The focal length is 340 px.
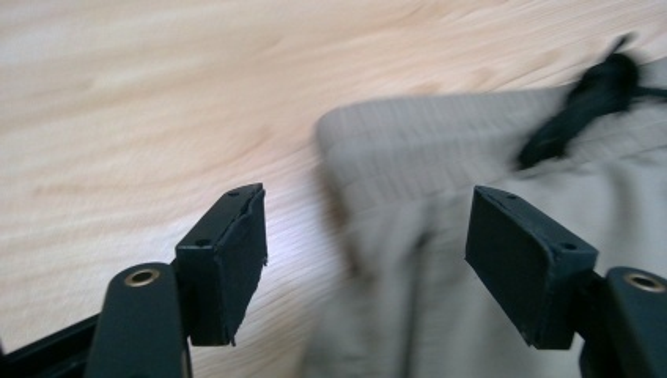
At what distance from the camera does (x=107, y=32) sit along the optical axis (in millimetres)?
192

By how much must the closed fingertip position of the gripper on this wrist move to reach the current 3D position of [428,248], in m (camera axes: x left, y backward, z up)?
(-0.025, -0.012, -0.014)

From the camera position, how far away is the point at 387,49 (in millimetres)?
197

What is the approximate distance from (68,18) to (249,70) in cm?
11.5

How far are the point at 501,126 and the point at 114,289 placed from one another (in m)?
0.172

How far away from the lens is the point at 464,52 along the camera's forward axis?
0.653 ft

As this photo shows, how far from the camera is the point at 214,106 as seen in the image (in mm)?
169

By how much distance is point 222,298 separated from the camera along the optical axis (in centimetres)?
6.9

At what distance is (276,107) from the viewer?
0.170 metres

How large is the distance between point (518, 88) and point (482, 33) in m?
0.047

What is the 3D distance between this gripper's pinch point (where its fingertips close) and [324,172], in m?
0.044

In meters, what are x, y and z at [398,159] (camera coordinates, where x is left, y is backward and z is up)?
(-0.030, -0.158, 0.014)

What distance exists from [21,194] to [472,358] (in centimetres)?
18.6

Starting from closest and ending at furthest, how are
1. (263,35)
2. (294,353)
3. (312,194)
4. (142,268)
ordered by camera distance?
(142,268)
(294,353)
(312,194)
(263,35)

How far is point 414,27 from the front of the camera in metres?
0.208

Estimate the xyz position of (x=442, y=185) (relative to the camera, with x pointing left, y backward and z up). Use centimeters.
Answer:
(-4.9, -15.2, 0.2)

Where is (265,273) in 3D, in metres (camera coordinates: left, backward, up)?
(0.026, -0.129, -0.032)

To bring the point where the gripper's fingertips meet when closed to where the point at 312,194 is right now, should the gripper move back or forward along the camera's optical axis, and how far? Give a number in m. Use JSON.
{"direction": "forward", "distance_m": 0.033}

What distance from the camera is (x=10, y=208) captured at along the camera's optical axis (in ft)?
0.446

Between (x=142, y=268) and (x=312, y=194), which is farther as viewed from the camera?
(x=312, y=194)

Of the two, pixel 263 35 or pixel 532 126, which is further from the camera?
pixel 263 35

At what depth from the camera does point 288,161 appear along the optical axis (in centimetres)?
15.5

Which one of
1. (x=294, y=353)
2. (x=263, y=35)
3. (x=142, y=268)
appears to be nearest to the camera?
(x=142, y=268)

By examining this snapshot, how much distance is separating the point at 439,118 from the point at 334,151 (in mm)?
58

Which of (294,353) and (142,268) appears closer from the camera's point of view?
(142,268)

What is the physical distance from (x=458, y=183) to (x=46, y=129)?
0.623 feet

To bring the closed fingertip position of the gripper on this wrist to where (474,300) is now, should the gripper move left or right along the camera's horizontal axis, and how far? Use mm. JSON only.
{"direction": "right", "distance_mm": 36}
